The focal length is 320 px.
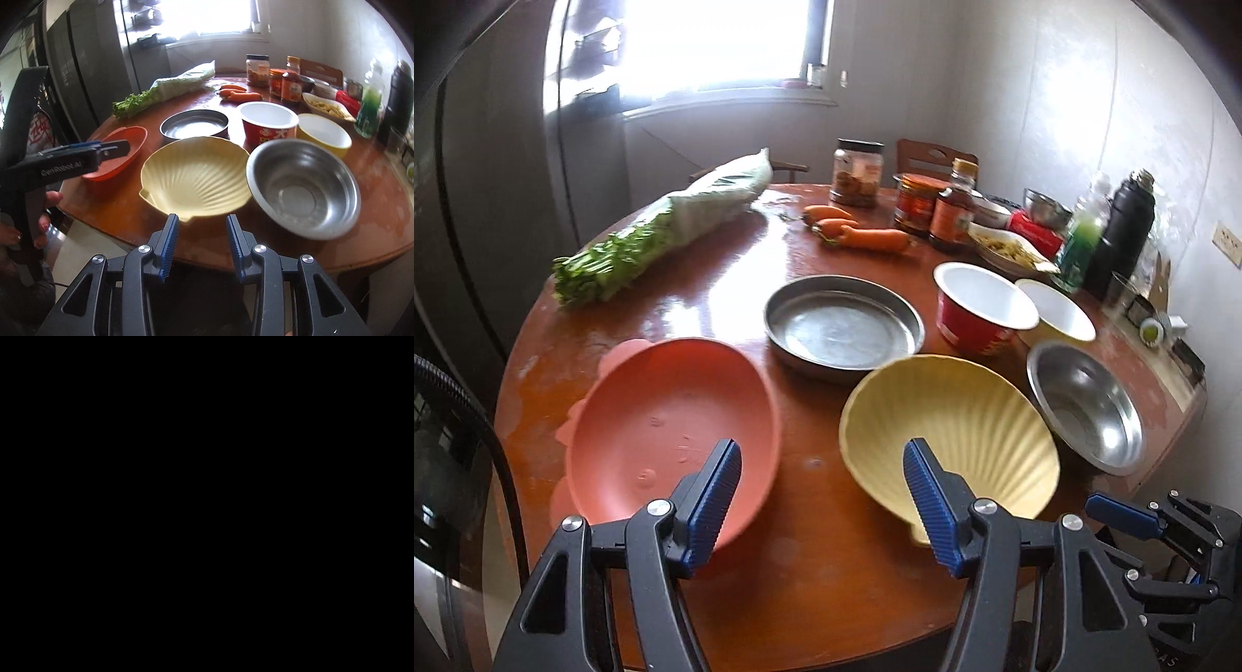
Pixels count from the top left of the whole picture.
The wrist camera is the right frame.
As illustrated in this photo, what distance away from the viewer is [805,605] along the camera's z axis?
126 millimetres

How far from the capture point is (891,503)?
158mm

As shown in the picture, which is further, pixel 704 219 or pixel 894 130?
pixel 894 130

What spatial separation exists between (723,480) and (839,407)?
136 mm

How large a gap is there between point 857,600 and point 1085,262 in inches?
23.13

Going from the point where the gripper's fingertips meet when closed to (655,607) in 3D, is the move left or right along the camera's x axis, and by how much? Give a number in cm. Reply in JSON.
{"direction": "left", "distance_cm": 3.3}

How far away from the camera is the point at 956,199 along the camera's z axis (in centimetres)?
40.0

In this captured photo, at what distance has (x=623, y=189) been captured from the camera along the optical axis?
3.165ft

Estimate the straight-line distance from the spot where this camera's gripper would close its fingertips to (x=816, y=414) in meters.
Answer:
0.086

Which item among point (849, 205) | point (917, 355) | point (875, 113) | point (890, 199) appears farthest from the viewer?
point (875, 113)

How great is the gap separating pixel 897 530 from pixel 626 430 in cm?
18.1

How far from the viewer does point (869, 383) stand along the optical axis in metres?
0.205

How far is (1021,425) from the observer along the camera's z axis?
0.200 meters

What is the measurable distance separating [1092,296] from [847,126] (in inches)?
48.20

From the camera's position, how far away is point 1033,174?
0.879 m

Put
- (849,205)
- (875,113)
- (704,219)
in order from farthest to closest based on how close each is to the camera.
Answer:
(875,113), (849,205), (704,219)

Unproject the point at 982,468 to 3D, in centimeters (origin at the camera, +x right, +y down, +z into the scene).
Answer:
(10.7, 7.2, 18.9)

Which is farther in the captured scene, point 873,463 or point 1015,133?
point 1015,133

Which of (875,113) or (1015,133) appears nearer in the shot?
(1015,133)

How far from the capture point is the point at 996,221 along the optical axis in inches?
21.25

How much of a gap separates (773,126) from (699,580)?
1.467 metres

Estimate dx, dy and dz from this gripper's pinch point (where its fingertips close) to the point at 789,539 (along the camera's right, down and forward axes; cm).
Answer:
(-1.9, 6.2, 2.2)

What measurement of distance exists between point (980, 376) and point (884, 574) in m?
0.158

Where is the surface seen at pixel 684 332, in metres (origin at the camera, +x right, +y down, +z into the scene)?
(-0.125, -0.026, 0.264)

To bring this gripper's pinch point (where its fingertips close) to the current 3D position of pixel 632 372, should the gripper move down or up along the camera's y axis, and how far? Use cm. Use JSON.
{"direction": "up", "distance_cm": 2.7}

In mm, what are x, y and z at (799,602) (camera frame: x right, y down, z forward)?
(-13, 122, 127)

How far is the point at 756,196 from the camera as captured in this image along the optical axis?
46.4 cm
